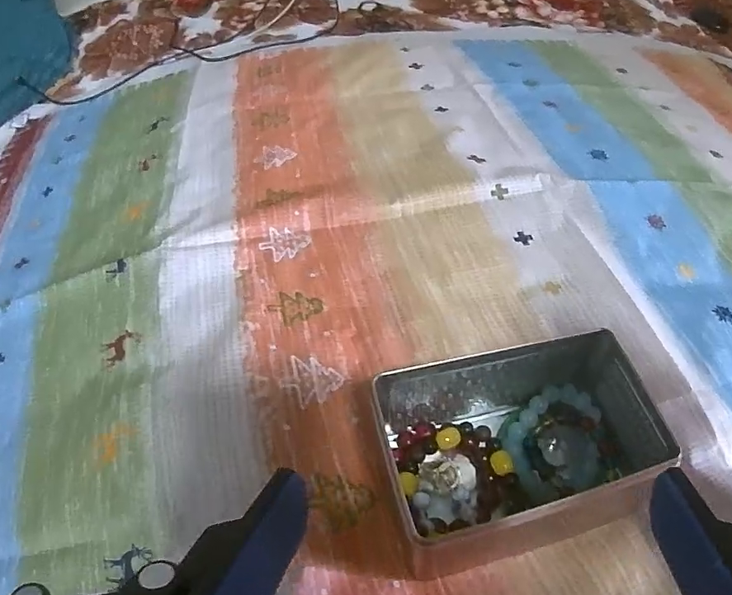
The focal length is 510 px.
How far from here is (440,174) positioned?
18.09 inches

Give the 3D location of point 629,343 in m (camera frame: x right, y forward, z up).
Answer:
(0.187, 0.327, -0.031)

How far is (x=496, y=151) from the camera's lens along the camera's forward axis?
0.487 metres

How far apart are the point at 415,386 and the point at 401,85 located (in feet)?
1.465

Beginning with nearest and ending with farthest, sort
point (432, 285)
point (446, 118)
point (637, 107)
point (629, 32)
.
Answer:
point (432, 285) < point (446, 118) < point (637, 107) < point (629, 32)

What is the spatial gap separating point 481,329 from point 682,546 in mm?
274

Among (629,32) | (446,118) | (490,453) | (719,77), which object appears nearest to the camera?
(490,453)

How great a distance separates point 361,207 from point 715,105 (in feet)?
2.002

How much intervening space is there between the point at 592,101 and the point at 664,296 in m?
0.345

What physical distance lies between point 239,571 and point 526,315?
1.018 feet

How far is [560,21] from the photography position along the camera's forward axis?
30.91 inches

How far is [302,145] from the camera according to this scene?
19.93 inches

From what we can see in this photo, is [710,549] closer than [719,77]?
Yes

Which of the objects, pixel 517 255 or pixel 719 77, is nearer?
pixel 517 255

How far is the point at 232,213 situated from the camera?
1.434 feet

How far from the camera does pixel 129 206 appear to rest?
456 mm

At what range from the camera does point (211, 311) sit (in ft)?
1.192

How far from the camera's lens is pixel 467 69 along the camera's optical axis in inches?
24.53

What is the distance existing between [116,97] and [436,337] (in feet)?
1.935

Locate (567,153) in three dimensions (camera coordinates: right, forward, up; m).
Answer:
(0.205, 0.489, 0.156)

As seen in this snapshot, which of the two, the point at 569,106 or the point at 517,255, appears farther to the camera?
the point at 569,106

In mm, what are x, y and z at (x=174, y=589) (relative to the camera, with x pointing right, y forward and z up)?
(-36, 73, -48)

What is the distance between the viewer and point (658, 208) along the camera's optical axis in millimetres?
430
